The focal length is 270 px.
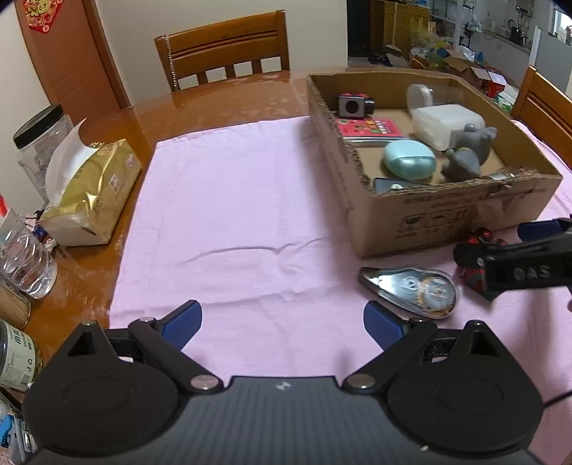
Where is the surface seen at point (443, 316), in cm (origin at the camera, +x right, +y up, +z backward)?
(12.4, -5.8, -17.2)

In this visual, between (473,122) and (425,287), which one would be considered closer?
(425,287)

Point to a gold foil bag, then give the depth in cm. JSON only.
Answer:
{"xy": [93, 193], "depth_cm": 23.2}

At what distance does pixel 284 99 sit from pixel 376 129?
0.195m

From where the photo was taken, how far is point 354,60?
8.825 ft

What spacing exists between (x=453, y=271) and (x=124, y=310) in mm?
294

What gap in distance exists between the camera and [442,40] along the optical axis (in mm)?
2362

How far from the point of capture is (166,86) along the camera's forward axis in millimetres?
1692

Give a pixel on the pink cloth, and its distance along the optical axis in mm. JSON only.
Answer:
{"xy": [232, 215], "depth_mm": 257}

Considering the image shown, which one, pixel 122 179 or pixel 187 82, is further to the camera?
pixel 187 82

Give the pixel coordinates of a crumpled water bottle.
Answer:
(25, 261)

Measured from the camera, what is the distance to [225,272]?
22.0 cm

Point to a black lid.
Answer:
[39,126]

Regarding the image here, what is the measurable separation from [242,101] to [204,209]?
258 millimetres

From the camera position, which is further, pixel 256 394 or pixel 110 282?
pixel 110 282

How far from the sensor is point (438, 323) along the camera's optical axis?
175 millimetres

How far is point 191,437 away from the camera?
4.0cm

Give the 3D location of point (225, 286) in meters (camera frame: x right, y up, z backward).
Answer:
(-0.047, -0.038, -0.212)

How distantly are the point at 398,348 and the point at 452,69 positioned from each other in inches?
136.36

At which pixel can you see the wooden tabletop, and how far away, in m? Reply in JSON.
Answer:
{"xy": [229, 97], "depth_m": 0.438}

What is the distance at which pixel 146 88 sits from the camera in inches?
65.42

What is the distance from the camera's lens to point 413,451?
3.4 cm
